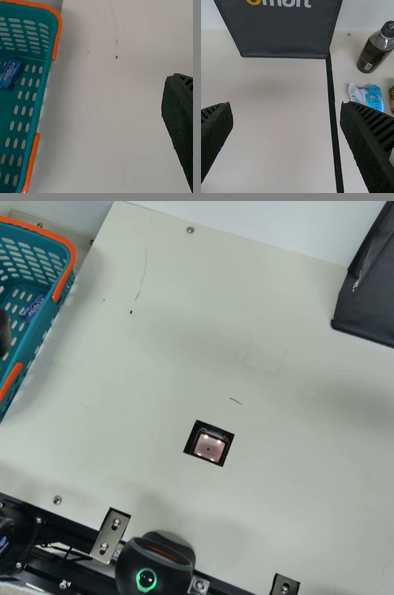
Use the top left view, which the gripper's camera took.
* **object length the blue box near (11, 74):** 3 inches.
